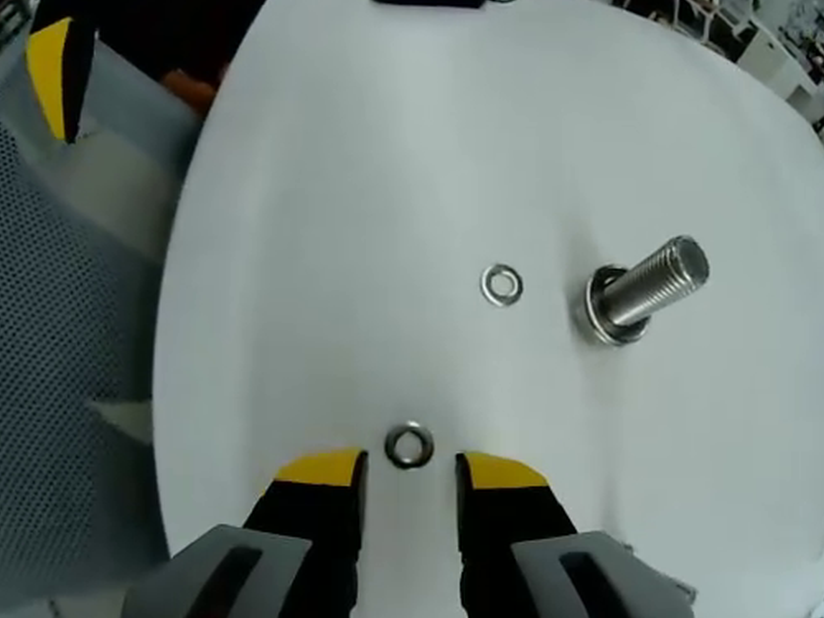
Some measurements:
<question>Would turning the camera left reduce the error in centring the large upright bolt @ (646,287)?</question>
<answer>No.</answer>
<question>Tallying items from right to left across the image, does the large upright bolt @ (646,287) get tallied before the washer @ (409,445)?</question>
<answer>Yes.</answer>
